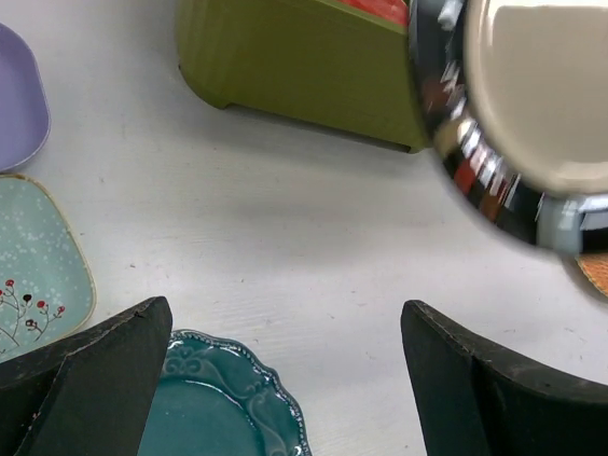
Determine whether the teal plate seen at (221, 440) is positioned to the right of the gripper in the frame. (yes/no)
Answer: no
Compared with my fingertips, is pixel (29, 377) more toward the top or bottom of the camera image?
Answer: bottom
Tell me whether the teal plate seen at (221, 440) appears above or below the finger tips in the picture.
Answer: below
